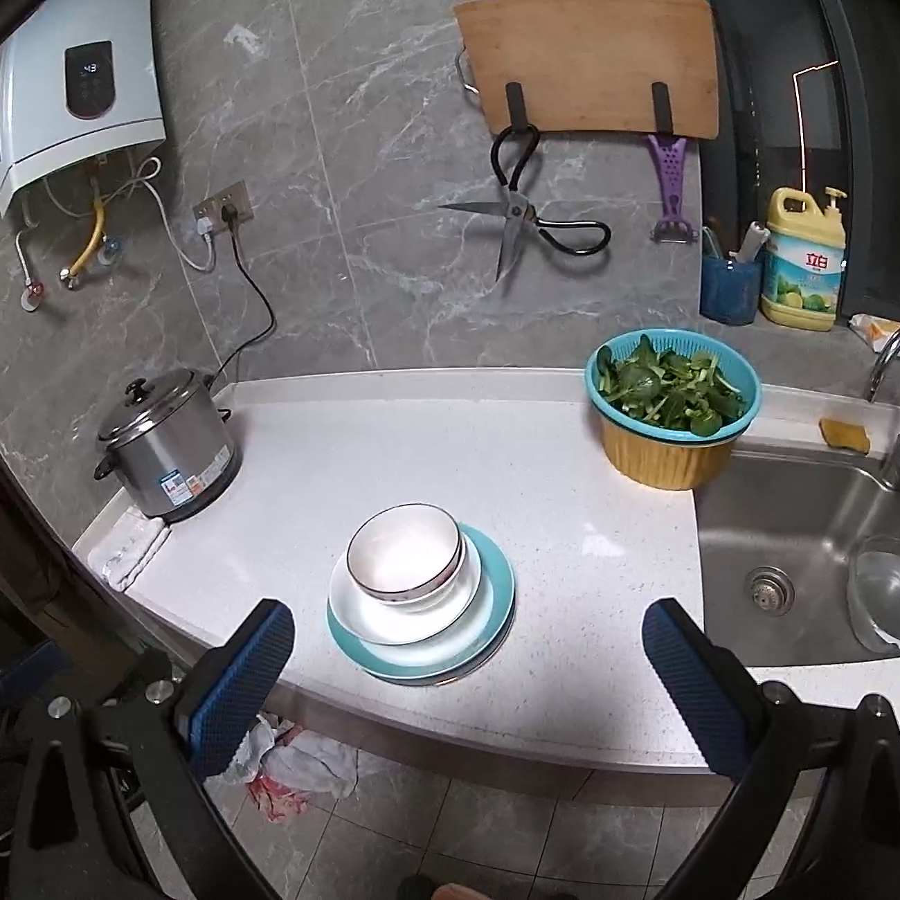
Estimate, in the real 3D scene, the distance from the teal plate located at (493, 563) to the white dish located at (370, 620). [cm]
15.3 cm.
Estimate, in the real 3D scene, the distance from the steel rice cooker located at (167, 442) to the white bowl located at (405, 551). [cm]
49.2 cm.
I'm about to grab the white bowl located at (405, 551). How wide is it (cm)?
11.2 cm.
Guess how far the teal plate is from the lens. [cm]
46.9 cm.
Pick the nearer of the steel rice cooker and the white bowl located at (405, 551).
The white bowl.
